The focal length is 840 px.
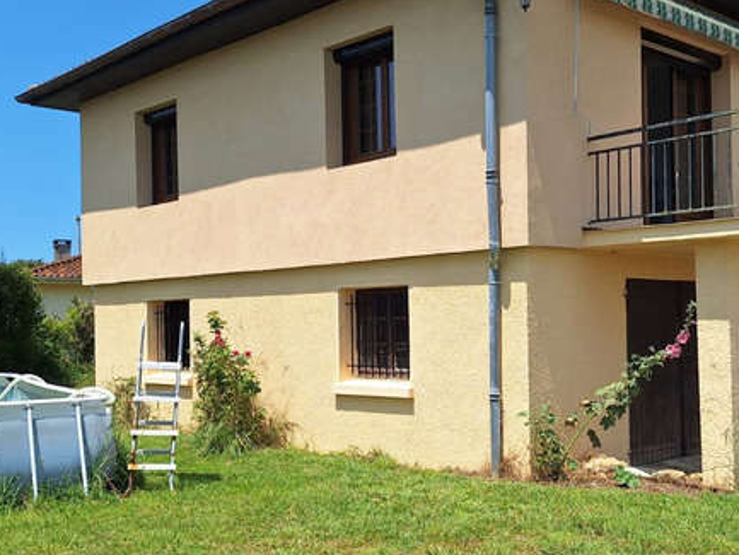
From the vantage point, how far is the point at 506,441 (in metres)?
8.77

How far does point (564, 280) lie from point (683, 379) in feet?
9.44

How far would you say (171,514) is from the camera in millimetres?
7192

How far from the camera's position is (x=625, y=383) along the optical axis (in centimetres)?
850

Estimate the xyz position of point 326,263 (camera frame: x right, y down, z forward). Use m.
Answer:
(-0.53, -0.17, 10.81)

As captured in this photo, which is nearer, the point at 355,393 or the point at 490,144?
the point at 490,144

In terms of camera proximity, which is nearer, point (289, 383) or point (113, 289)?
point (289, 383)

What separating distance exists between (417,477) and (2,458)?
3957 mm

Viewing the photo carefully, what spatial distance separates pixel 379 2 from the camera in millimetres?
10152

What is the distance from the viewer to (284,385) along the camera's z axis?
11.5m

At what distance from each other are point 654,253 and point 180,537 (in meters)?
6.20

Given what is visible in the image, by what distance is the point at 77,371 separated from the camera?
20.6 m

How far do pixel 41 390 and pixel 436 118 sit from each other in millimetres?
5384

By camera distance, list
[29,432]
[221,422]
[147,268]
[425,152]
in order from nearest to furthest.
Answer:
[29,432], [425,152], [221,422], [147,268]

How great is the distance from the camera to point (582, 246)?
29.5ft

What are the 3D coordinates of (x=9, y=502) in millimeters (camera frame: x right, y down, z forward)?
(-3104, 1957, 7404)

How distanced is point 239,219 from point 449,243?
398 cm

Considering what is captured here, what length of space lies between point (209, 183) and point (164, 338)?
316 centimetres

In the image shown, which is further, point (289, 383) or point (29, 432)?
point (289, 383)

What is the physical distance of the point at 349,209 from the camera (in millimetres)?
10487

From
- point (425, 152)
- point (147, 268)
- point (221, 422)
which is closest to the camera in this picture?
point (425, 152)

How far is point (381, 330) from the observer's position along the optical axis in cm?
1062

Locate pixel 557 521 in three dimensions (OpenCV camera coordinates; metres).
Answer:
(1.53, 1.99, 6.66)
